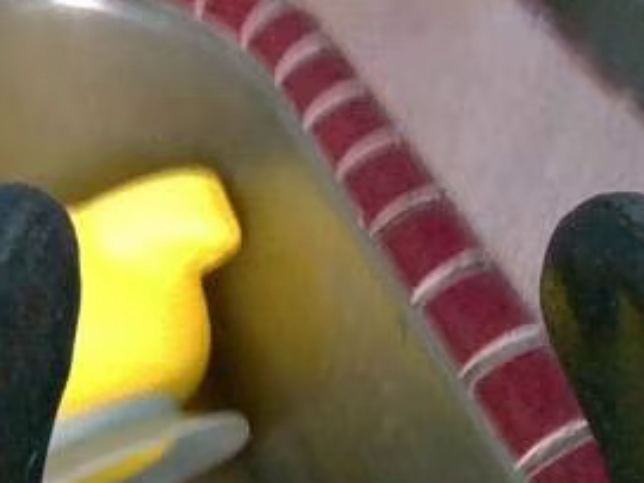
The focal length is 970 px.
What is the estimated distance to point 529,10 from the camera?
275 mm

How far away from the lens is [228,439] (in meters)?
0.268

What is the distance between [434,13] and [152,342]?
0.383 ft

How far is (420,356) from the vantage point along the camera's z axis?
0.192m

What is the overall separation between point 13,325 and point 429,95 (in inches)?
6.68

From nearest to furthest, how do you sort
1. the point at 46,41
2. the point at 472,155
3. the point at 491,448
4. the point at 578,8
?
the point at 491,448
the point at 472,155
the point at 46,41
the point at 578,8

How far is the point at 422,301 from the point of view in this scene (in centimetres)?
19.3

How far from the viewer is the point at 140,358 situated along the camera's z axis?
24.2 centimetres

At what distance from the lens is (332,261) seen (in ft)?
0.724

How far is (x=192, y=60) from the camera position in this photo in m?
0.256

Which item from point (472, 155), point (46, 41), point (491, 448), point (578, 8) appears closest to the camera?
point (491, 448)

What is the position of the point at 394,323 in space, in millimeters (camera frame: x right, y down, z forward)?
(14, 16, 199)

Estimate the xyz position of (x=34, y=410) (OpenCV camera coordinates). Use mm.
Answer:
(-26, 15, 85)

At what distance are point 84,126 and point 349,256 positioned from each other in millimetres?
99

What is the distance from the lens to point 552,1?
11.97 inches

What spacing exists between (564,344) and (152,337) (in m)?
0.157

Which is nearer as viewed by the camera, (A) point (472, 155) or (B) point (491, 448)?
(B) point (491, 448)

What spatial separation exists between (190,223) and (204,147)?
0.087 feet

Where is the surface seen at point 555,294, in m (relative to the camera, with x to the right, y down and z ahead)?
(0.025, 0.006, 0.106)

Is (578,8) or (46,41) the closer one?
(46,41)

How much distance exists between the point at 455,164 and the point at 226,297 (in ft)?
0.313

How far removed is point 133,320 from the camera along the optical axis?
240mm
